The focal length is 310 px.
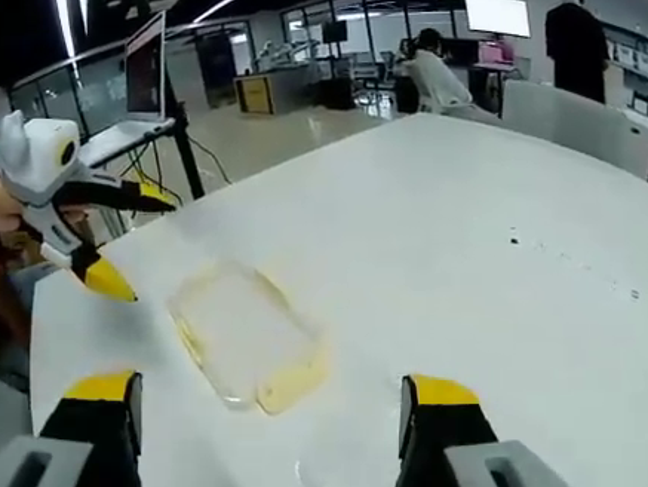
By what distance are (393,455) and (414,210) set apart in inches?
13.83

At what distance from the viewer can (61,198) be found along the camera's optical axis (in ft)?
0.755

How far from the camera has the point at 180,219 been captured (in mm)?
513

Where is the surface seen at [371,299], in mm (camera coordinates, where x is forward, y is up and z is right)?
(323, -58, 51)

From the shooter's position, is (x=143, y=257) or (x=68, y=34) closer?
(x=143, y=257)

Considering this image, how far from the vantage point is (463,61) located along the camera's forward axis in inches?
155.22

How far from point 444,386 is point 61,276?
1.837 ft

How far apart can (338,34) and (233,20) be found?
2.168 m

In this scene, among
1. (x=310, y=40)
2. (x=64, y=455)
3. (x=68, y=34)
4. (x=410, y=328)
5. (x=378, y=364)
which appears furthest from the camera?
(x=310, y=40)

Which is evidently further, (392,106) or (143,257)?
(392,106)

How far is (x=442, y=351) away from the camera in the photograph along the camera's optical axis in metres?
0.259

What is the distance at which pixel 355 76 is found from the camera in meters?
4.814

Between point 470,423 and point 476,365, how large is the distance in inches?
7.84

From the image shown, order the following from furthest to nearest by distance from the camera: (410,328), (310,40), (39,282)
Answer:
1. (310,40)
2. (39,282)
3. (410,328)

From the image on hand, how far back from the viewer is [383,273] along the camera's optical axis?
35.3cm

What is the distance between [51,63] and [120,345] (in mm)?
6234

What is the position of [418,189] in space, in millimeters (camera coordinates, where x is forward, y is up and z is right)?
(521, 91, 167)

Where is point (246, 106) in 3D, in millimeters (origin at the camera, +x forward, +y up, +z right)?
(4725, 2289, -1225)

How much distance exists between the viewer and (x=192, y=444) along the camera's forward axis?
0.195 m

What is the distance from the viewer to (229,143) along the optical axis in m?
3.618

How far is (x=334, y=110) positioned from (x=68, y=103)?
470.9 centimetres

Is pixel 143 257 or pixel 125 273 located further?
pixel 143 257

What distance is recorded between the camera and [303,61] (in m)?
4.621
